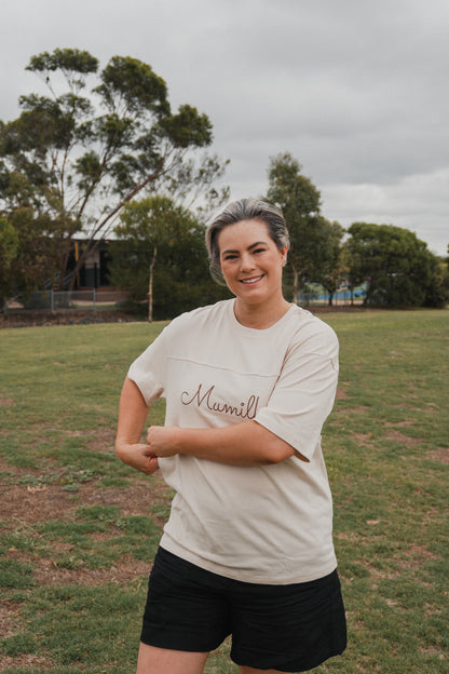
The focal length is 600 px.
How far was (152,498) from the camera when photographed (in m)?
5.24

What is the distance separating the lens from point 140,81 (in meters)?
34.1

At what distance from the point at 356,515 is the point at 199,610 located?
3461 millimetres

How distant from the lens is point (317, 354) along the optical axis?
170 centimetres

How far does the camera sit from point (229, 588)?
1698 millimetres

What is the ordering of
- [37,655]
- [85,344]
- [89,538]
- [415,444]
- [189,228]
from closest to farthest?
1. [37,655]
2. [89,538]
3. [415,444]
4. [85,344]
5. [189,228]

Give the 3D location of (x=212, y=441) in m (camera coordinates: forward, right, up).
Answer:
(1.64, -0.03, -0.29)

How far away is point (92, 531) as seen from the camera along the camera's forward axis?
4527 mm

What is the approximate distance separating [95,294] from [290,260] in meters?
11.7

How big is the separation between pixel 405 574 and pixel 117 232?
27482 mm

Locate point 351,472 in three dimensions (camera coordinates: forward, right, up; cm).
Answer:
(599, 127, -136)

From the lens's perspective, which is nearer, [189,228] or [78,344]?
[78,344]

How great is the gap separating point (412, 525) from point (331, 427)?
3.02 metres

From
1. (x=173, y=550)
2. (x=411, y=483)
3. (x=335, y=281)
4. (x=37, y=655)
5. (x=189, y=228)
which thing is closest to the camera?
(x=173, y=550)

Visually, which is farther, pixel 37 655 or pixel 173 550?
pixel 37 655

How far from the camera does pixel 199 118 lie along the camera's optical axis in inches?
1410

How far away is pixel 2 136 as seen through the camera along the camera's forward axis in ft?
110

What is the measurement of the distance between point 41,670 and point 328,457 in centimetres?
411

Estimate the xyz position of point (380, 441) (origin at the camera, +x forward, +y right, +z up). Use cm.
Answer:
(709, 185, -124)

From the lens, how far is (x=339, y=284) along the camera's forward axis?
39688 mm

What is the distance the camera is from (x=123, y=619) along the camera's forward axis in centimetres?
336

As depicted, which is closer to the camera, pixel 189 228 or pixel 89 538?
pixel 89 538

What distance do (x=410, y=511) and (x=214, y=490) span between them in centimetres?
386
